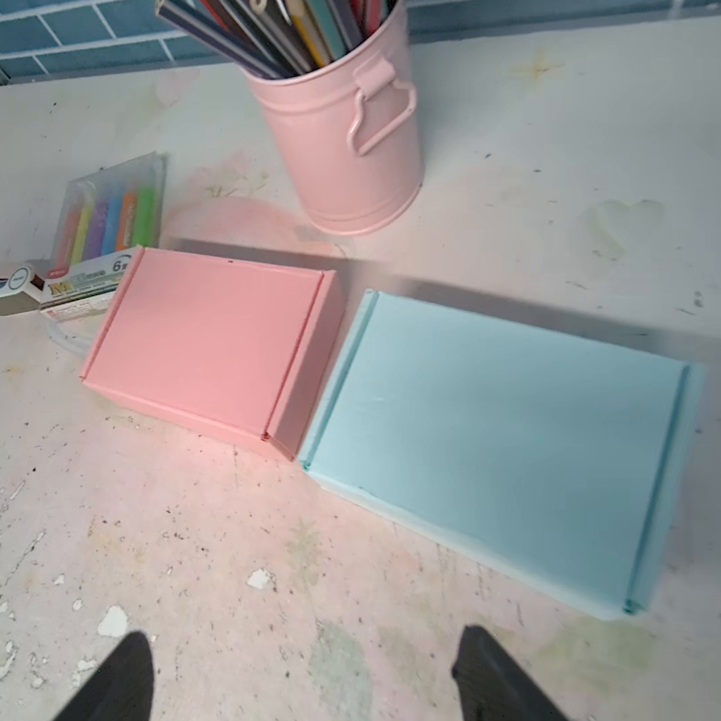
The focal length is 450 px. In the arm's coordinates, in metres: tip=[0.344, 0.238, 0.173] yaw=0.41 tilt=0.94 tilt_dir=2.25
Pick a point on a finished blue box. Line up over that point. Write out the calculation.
Finished blue box: at (503, 434)
Going straight down, the gripper lands at: (399, 631)
Offset right in the image ≈ 0.061 m
Offset up in the image ≈ 0.077 m
Image right, in the arm's axes = (cos(yaw), sin(yaw)) = (cos(0.41), sin(0.41)) = (0.917, 0.399)
Image up, in the arm's axes = (-sin(yaw), cos(yaw)) = (-0.399, 0.917)
Move = offset right × image right + offset up × image up = 0.061 × (0.917, 0.399) + 0.077 × (-0.399, 0.917) = (0.025, 0.095) m
Target = tip + move = (0.344, 0.238) + (0.025, 0.095) = (0.369, 0.333) m
Distance to move = √(0.025² + 0.095²) = 0.098 m
Lined up before moving (within 0.02 m)? 0.098 ≥ 0.02, so no
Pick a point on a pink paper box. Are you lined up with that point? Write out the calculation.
Pink paper box: at (216, 337)
Going straight down, the gripper lands at: (399, 631)
Offset right in the image ≈ -0.091 m
Offset up in the image ≈ 0.154 m
Image right, in the arm's axes = (cos(yaw), sin(yaw)) = (cos(0.41), sin(0.41)) = (0.917, 0.399)
Image up, in the arm's axes = (-sin(yaw), cos(yaw)) = (-0.399, 0.917)
Move = offset right × image right + offset up × image up = -0.091 × (0.917, 0.399) + 0.154 × (-0.399, 0.917) = (-0.145, 0.105) m
Target = tip + move = (0.344, 0.238) + (-0.145, 0.105) = (0.199, 0.343) m
Distance to move = √((-0.145)² + 0.105²) = 0.179 m
Lined up (within 0.02 m)? 0.179 ≥ 0.02, so no
